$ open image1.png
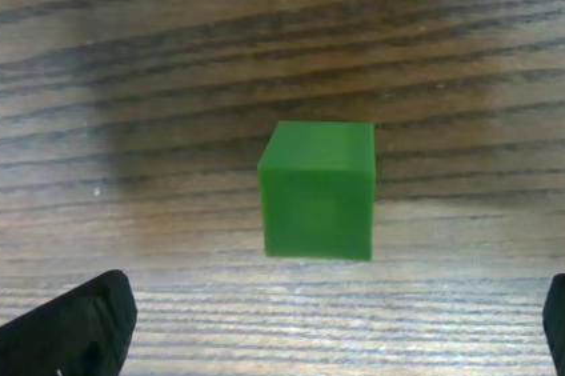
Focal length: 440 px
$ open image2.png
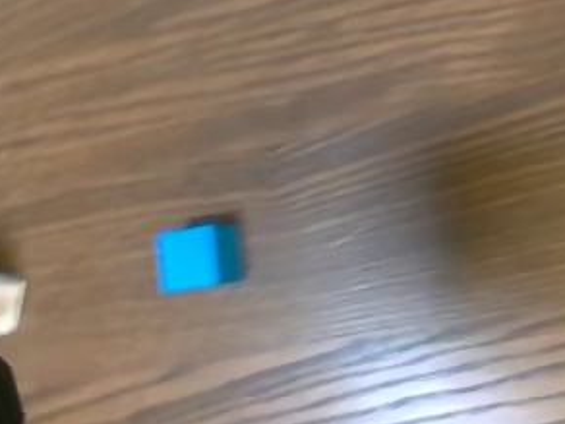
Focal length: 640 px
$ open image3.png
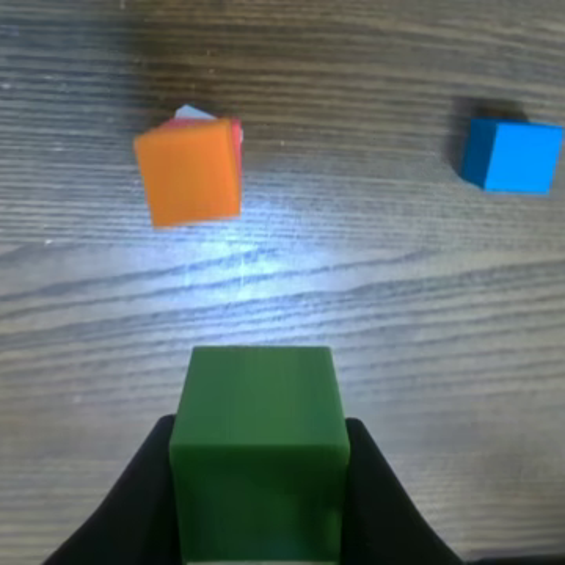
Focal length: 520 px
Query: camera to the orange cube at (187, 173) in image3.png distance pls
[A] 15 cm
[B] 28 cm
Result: A
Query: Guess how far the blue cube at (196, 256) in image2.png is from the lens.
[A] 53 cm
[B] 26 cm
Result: B
